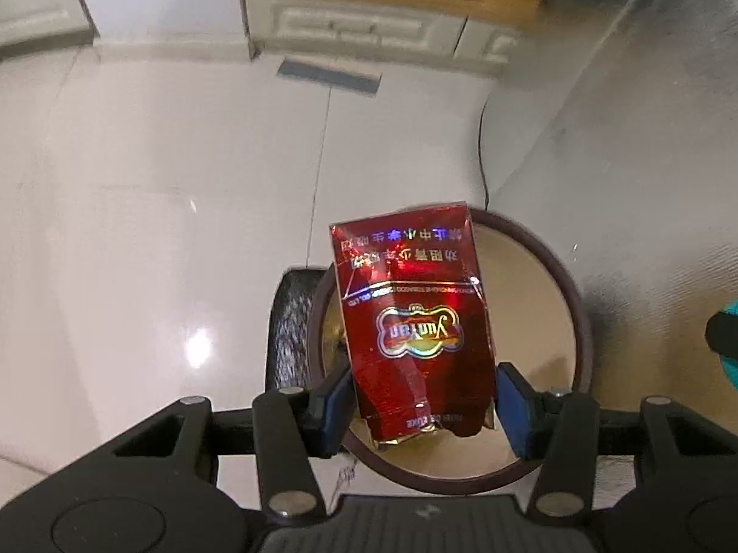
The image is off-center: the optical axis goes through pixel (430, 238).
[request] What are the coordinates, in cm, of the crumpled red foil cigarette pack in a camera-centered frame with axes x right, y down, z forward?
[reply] (-0.4, 2.1, 14.6)
